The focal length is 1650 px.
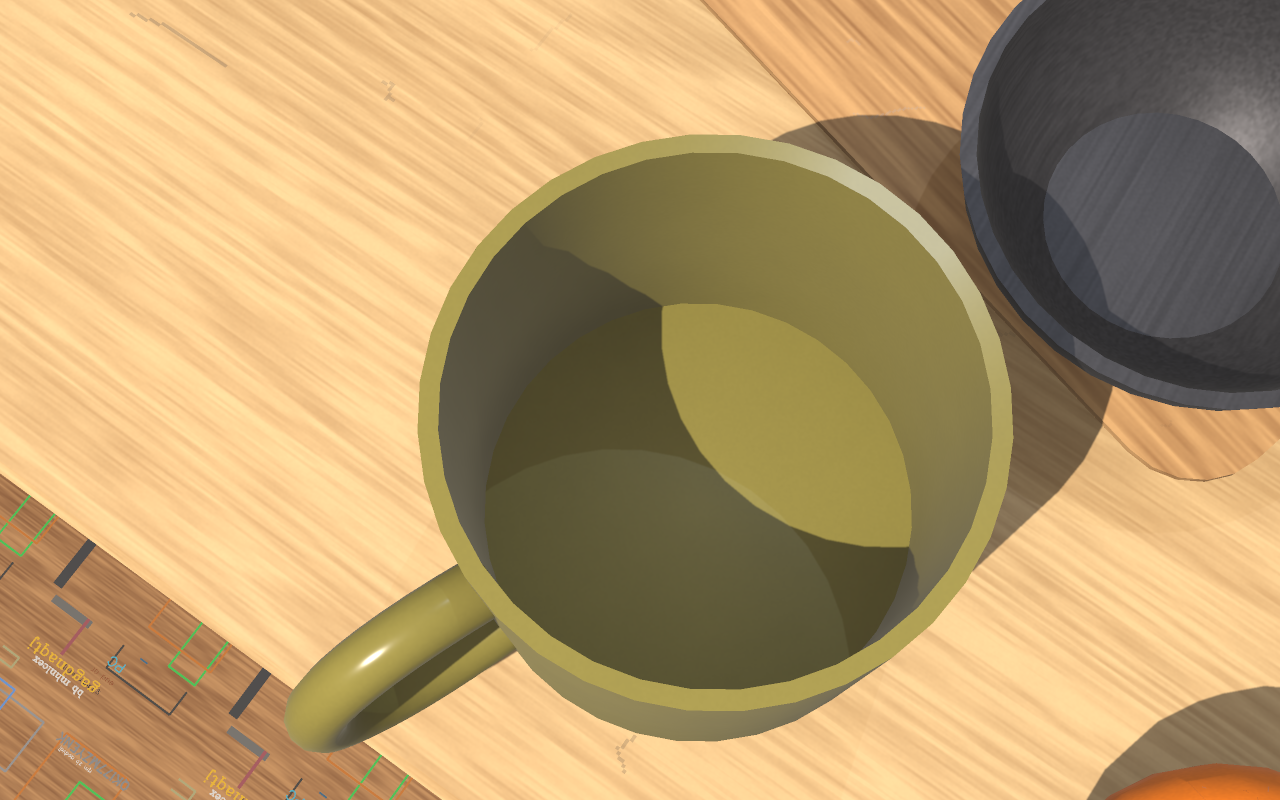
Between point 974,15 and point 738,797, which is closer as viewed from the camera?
point 738,797

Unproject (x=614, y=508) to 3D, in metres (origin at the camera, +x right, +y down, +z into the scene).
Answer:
(-0.005, 0.020, 0.311)

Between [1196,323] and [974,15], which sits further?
[974,15]

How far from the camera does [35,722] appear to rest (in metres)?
1.201

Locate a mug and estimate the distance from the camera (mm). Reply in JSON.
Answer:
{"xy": [690, 449], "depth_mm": 314}

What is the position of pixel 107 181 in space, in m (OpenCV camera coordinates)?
(-0.107, -0.044, 0.333)

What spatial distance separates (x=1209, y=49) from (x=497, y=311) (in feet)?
0.511

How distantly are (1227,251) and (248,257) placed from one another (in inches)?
7.59

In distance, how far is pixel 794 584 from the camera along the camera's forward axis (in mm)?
308

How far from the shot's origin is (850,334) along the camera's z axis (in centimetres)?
30.4

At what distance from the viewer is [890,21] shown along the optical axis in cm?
34.0

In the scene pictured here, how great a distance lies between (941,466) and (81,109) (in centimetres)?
18.8

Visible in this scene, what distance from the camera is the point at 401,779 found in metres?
1.191

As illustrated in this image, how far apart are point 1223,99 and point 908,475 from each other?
0.099m

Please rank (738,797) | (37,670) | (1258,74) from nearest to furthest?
(738,797) → (1258,74) → (37,670)

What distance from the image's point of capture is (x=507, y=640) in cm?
28.7

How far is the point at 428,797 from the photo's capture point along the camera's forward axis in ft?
3.897

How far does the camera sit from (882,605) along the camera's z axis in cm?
30.7
